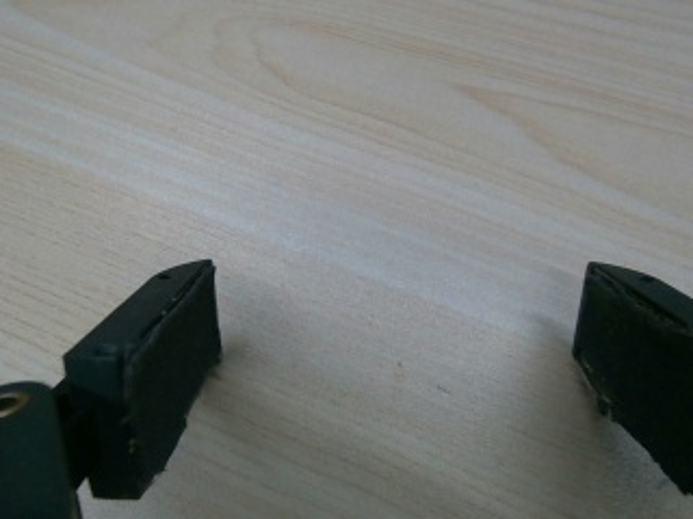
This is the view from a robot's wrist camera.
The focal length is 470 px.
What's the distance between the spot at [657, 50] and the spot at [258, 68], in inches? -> 5.1 in
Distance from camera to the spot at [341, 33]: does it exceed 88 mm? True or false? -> true
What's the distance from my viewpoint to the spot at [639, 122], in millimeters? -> 136 mm
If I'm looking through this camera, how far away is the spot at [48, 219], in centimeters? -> 12.3 cm
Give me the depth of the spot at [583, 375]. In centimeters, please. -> 10.2 cm
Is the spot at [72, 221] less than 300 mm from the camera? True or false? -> true
